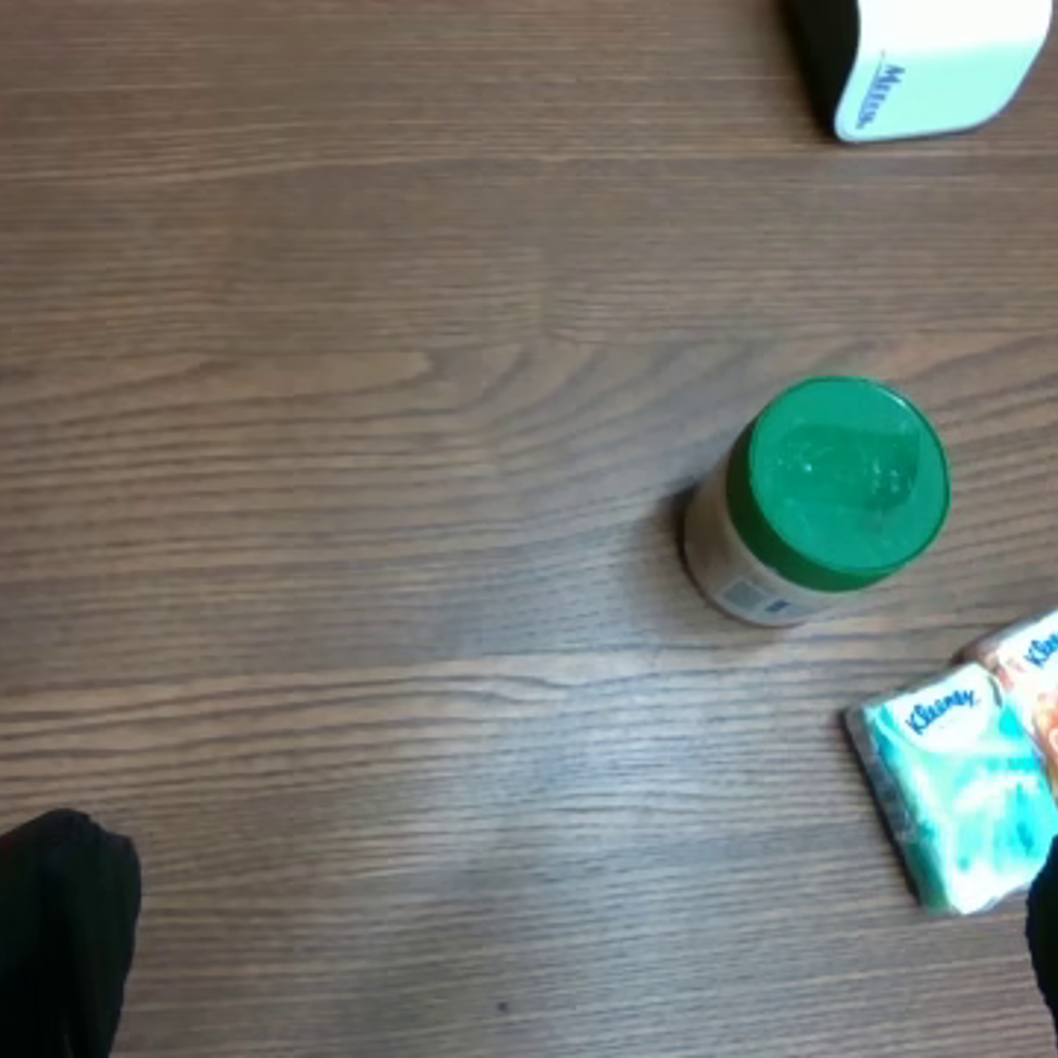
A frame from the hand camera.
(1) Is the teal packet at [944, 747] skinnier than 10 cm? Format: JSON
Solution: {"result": true}
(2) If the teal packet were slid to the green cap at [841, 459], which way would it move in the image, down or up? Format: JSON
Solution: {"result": "up"}
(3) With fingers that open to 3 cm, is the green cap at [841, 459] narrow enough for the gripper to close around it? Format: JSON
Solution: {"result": false}
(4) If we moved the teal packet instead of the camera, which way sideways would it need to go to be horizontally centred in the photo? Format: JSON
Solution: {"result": "left"}
